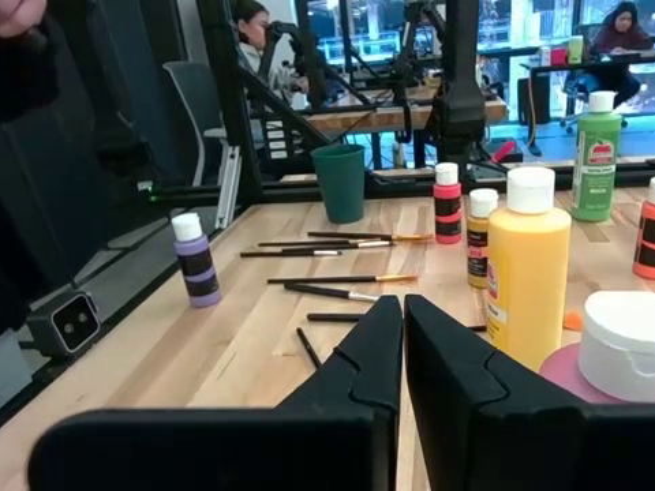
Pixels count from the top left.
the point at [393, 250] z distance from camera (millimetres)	566
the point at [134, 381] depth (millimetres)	393
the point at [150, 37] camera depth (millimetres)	2994
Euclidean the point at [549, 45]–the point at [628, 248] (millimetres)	3788
